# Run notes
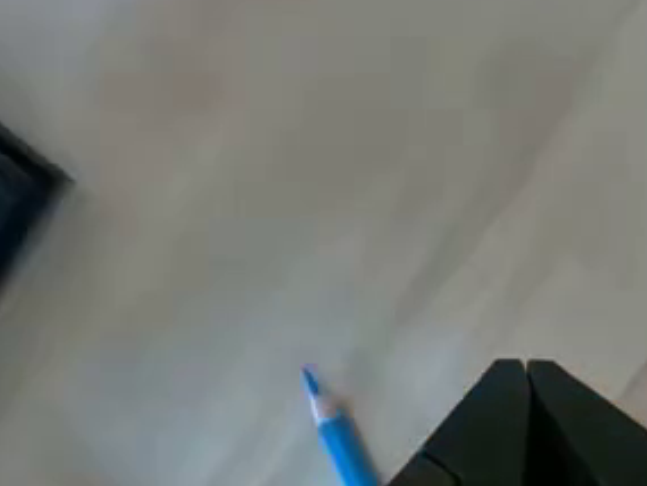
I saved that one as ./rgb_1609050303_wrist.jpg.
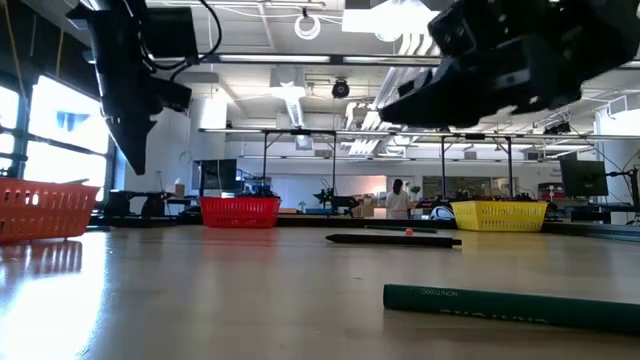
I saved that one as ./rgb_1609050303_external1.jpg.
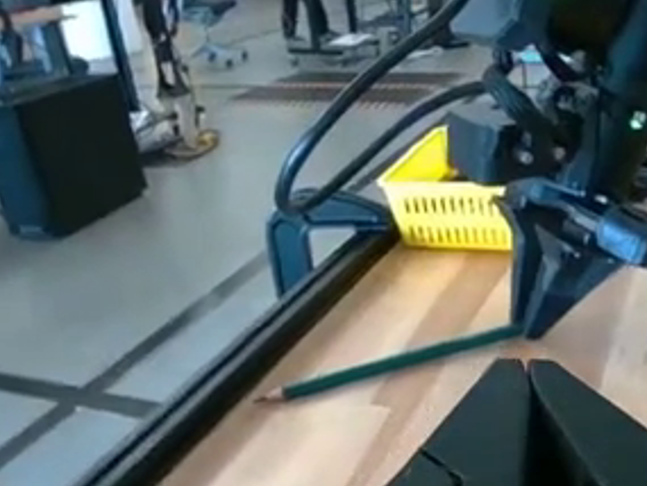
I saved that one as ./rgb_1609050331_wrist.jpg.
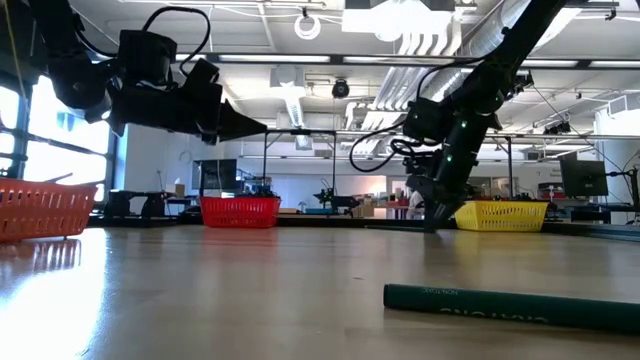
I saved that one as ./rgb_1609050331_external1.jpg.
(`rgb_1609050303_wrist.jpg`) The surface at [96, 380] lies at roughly 219 mm from the camera.
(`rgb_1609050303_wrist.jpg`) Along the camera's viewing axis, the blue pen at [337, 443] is 200 mm out.
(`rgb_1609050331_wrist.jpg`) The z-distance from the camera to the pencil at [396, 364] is 418 mm.
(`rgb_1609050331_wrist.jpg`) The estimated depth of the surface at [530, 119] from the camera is 374 mm.
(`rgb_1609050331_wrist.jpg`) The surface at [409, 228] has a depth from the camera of 557 mm.
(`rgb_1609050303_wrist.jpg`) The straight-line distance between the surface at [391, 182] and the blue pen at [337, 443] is 72 mm.
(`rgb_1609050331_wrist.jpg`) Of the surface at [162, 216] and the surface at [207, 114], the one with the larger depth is the surface at [207, 114].
